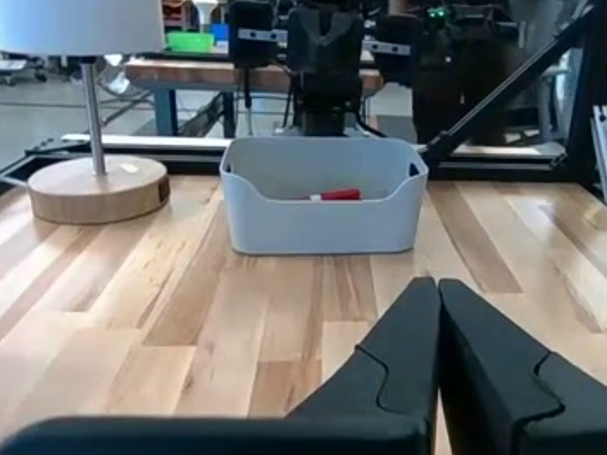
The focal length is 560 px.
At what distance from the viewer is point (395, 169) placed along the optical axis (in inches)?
24.60

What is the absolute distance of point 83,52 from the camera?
571 millimetres

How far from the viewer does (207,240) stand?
0.574 metres

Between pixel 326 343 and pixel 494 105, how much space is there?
0.456 m

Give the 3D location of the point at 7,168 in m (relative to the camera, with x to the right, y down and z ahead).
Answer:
(-0.355, -0.074, 0.743)

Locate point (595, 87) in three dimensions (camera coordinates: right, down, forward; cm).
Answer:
(39.8, -19.2, 70.4)

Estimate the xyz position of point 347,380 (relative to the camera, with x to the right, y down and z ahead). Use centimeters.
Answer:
(0.5, 1.8, 6.6)

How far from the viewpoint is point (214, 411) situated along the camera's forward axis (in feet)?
1.154

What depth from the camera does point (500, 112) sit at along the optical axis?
0.715m

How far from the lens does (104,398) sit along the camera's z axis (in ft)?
1.203

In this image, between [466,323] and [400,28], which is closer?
[466,323]

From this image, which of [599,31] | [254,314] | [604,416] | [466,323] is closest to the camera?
[604,416]

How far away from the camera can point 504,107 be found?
71.3 cm

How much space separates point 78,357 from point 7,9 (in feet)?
1.129

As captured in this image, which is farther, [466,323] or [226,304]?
[226,304]

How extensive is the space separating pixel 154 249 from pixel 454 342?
50.3 cm

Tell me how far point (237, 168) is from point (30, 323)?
0.889ft

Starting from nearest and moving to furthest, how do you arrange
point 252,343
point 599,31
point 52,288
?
point 252,343
point 52,288
point 599,31

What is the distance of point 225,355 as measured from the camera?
1.318ft

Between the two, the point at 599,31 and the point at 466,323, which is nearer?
the point at 466,323

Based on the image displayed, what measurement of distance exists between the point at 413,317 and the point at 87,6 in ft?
1.843

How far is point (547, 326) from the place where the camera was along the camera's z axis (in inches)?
16.53

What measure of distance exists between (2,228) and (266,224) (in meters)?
0.271
